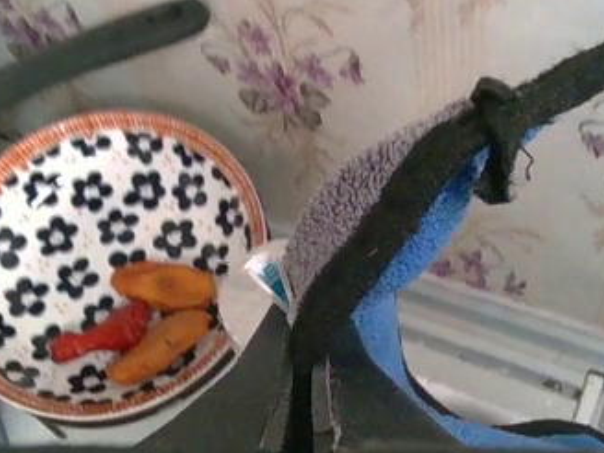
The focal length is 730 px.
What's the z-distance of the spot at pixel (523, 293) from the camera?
19.0 in
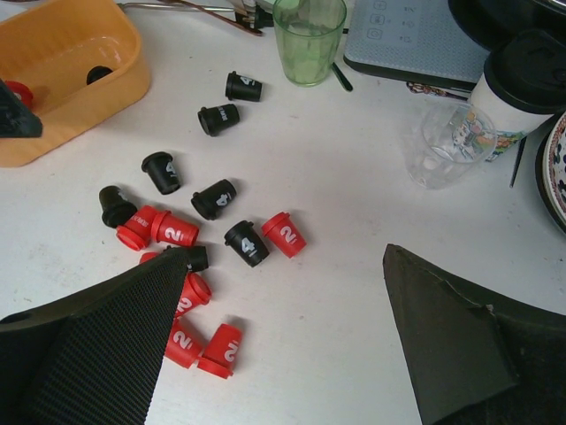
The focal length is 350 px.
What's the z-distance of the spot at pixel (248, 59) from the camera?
18.6 in
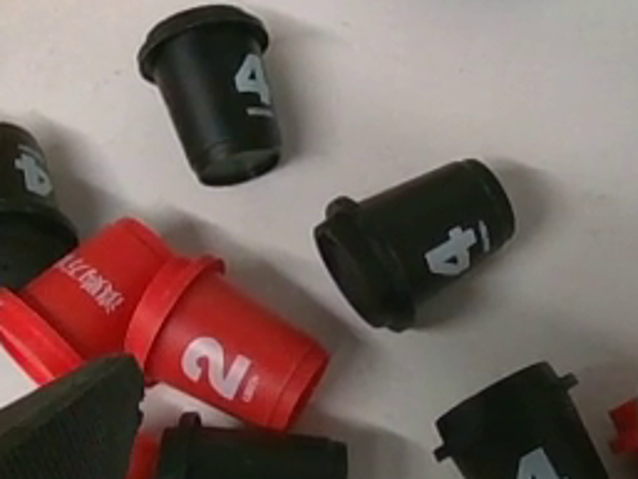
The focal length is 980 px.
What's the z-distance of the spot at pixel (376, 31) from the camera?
11.4 in
